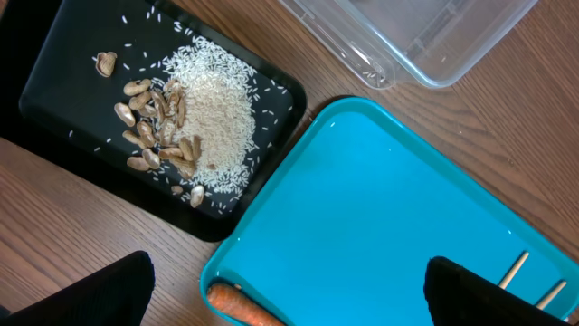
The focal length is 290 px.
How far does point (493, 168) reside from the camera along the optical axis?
0.34 m

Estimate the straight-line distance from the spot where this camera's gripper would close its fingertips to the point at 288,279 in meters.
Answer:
0.28

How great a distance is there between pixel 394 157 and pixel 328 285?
0.17 m

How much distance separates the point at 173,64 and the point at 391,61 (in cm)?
22.5

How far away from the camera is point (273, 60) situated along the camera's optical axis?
0.31 meters

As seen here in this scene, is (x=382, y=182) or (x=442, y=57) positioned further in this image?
(x=382, y=182)

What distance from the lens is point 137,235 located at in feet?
1.10

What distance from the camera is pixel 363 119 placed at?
32.1cm

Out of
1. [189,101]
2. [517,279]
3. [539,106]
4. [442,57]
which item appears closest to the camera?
[442,57]

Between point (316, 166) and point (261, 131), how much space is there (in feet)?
0.23

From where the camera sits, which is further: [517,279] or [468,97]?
[517,279]

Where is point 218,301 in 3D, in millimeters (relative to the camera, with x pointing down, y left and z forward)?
(154, 81, 329)

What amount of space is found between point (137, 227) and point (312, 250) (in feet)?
0.67

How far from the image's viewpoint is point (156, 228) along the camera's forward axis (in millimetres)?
336

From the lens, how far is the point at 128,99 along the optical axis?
11.92 inches

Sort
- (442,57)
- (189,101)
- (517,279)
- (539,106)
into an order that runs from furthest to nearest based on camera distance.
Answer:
1. (517,279)
2. (539,106)
3. (189,101)
4. (442,57)

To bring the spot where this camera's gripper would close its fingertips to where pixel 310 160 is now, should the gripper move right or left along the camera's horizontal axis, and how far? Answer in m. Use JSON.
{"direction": "right", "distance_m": 0.023}

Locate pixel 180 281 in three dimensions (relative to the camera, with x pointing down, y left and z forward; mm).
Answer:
(140, 132, 350)

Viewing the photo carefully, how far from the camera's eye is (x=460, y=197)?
1.134 feet

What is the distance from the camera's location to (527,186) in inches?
13.77

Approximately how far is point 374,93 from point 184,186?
0.762 ft

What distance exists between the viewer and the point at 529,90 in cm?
32.6

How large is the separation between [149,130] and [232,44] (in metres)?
0.12

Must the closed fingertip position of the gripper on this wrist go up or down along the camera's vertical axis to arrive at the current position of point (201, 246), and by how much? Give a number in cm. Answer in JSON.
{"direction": "down", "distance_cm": 6.3}

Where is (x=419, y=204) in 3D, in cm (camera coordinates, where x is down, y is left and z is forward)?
(4.8, -15.1, 34.4)

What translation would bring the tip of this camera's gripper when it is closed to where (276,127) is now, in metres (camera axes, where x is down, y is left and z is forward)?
(-0.073, 0.014, 0.221)

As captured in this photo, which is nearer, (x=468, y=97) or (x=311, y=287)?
(x=468, y=97)
